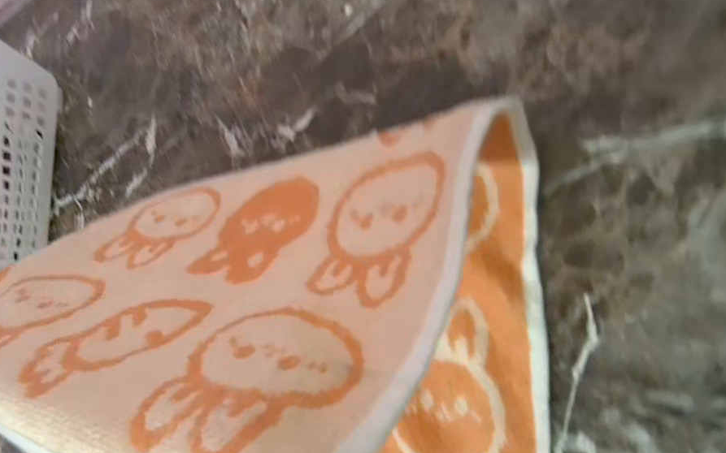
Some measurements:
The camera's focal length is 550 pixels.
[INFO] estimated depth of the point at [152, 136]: 36.1cm.
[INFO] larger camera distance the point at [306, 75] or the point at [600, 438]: The point at [306, 75].
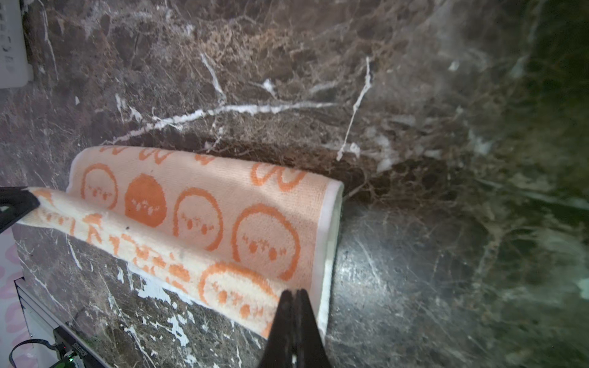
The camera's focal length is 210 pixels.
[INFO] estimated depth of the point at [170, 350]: 26.4cm.
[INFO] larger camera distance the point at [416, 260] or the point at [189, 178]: The point at [189, 178].
